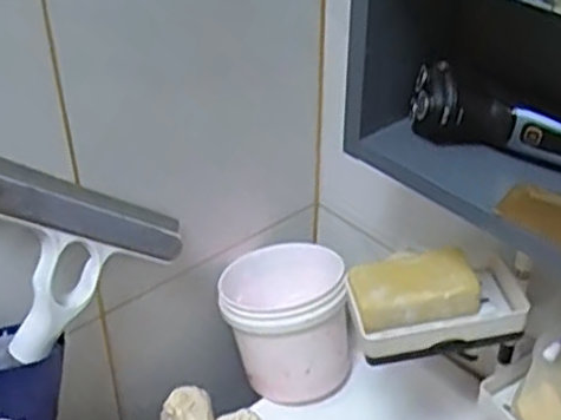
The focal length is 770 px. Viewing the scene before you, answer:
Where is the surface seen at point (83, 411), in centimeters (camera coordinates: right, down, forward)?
(-16.2, 16.5, 63.5)

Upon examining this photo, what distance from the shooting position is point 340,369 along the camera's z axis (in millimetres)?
755

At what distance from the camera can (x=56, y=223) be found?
585 mm

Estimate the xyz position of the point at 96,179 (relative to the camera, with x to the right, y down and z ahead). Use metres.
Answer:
(-0.149, -0.024, 0.626)

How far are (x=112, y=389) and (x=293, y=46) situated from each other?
353 mm

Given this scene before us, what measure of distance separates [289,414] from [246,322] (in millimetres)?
102

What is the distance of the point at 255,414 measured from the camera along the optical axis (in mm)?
720

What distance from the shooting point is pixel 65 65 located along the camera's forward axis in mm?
558

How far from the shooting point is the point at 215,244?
2.485 feet

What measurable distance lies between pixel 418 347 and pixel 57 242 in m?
0.28

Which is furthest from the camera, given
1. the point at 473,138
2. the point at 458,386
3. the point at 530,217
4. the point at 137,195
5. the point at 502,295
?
the point at 458,386

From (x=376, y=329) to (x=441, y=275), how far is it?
6.7 cm

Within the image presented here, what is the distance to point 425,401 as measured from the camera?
752 mm

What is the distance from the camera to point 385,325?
568mm

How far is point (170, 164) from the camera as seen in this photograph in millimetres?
677

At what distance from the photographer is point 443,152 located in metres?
0.57

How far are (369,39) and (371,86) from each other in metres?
0.04

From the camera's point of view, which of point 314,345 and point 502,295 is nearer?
point 502,295

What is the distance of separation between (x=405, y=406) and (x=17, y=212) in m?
0.41

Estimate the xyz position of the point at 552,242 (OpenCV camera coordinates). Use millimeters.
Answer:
(169, 20, 474)

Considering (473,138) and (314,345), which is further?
(314,345)

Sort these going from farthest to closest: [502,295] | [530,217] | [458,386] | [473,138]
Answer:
[458,386], [502,295], [473,138], [530,217]
